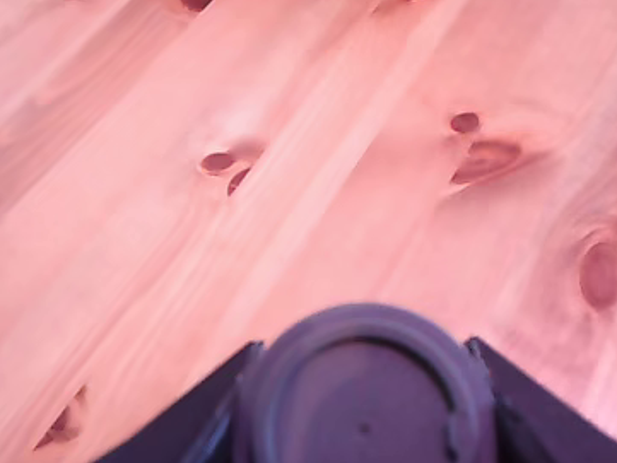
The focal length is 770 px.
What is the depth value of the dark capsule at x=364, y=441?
approx. 9.5 cm
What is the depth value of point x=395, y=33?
approx. 42.8 cm
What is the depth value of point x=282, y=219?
approx. 36.9 cm
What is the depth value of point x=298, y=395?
approx. 9.7 cm
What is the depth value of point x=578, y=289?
approx. 33.3 cm
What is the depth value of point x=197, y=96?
approx. 41.7 cm
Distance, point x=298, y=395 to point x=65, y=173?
approx. 32.7 cm
